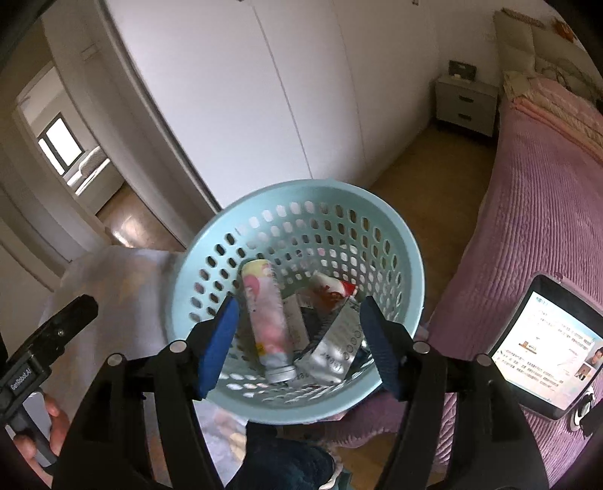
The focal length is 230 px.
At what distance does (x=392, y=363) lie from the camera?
7.3 cm

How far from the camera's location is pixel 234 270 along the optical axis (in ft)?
1.064

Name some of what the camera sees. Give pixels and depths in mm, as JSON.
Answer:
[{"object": "pink bottle", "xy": [268, 324], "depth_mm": 279}, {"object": "basket", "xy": [407, 241], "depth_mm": 193}]

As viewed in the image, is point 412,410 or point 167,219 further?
point 167,219

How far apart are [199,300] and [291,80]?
0.661m

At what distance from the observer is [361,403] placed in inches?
12.91

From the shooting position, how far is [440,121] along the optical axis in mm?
1445

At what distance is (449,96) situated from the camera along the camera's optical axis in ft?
3.815

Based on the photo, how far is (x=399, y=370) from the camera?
0.068 meters

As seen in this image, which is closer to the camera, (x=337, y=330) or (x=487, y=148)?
(x=337, y=330)

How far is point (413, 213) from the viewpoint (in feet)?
3.444

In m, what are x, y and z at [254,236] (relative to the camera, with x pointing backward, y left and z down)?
(-0.327, 0.066, -0.012)

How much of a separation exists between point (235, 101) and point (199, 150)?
15.9 cm

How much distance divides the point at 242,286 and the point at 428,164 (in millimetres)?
1359

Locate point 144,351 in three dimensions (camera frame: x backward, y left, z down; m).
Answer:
(-0.186, 0.166, 0.113)

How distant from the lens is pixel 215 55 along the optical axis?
38.8 centimetres

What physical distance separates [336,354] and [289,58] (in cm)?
74.9

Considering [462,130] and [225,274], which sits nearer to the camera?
[225,274]
